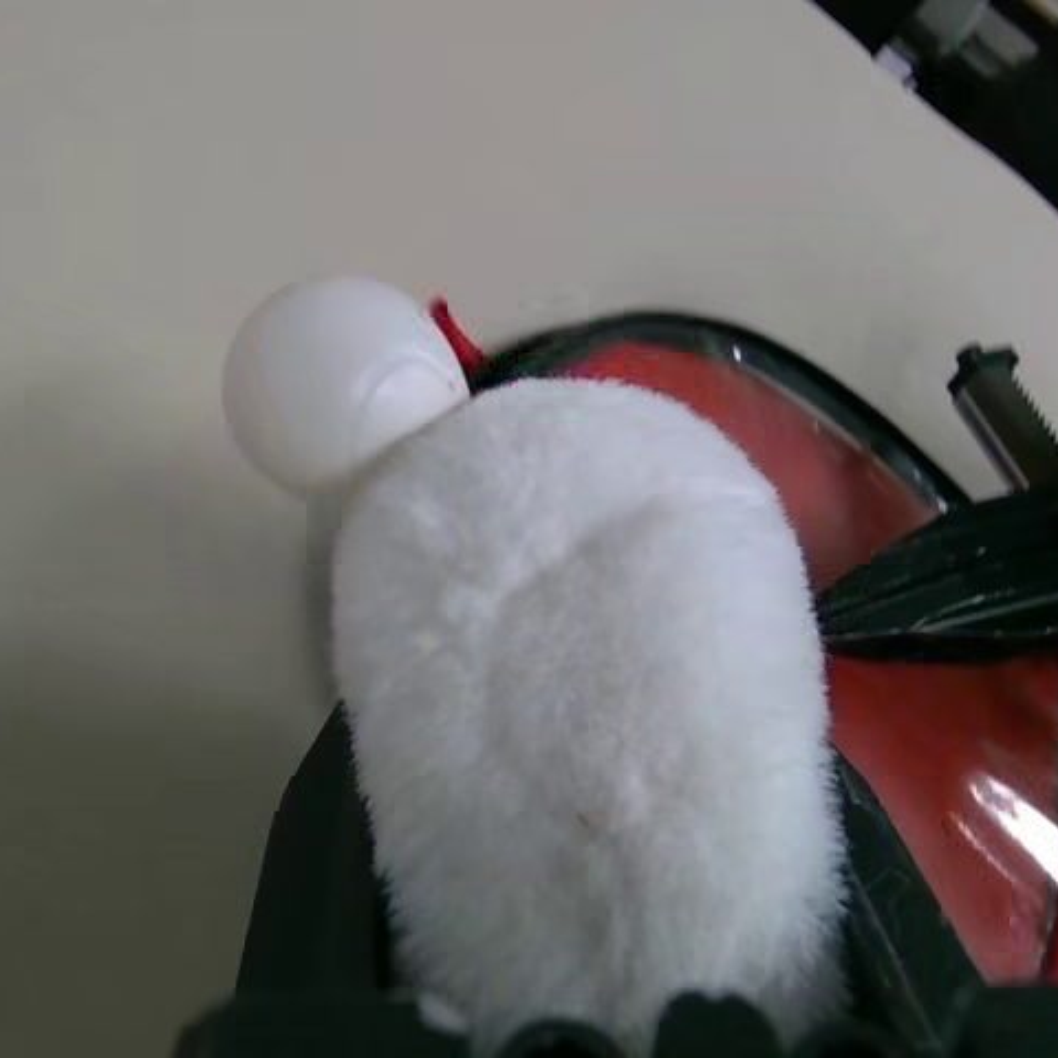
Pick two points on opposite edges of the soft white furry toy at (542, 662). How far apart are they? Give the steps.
Physical span ~ 3.9 cm
Edge pixels: (349, 724), (807, 579)
Apparent span = sqrt((807 - 349)**2 + (724 - 579)**2) = 480 px
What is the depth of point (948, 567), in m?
0.169
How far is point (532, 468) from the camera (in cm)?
6.9
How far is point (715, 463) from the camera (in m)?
0.071
